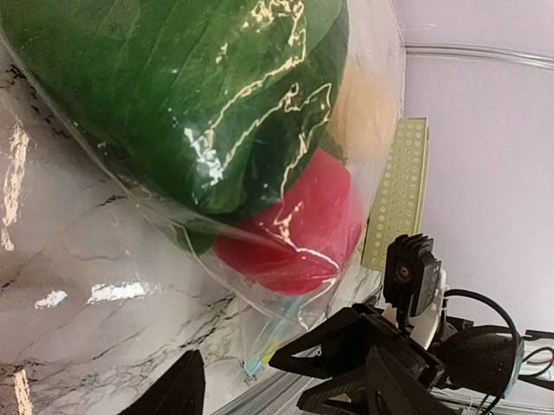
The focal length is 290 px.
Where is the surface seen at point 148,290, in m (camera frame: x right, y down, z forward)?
(-0.063, 0.036, 0.124)

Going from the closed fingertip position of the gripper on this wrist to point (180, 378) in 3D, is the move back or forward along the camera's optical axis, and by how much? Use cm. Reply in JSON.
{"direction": "back", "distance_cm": 2.0}

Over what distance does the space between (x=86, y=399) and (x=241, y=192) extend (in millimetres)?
119

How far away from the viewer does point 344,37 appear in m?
0.093

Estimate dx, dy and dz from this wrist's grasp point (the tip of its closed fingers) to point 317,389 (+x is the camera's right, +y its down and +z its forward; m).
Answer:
(0.020, 0.052, 0.059)

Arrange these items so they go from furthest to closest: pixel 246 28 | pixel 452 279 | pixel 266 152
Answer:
pixel 452 279, pixel 266 152, pixel 246 28

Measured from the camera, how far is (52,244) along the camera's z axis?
8.2 cm

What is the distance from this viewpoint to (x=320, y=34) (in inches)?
3.26

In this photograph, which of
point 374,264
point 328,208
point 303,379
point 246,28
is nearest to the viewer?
point 246,28

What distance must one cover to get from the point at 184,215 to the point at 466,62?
96.6 cm

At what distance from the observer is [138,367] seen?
0.121 meters

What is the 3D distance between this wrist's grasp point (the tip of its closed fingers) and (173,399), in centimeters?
4.1

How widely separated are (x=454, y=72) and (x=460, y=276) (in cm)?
60.1

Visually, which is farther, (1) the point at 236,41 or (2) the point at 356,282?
(2) the point at 356,282

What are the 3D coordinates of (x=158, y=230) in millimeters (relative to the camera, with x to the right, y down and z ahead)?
(-56, 8, 126)

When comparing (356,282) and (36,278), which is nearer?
(36,278)

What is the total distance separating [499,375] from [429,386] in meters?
0.072

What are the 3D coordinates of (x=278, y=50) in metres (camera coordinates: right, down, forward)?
(-0.001, -0.047, 0.075)

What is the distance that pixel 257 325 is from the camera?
21.1 centimetres

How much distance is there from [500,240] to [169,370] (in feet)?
2.725

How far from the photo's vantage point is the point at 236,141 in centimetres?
7.8

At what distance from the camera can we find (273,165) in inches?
3.61

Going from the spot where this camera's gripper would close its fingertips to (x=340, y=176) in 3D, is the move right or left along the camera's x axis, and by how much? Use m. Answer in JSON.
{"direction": "right", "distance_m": 0.025}

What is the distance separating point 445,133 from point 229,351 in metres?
0.802

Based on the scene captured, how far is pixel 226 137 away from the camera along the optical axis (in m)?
0.076

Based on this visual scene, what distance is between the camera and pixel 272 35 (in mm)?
72

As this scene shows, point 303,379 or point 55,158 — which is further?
point 303,379
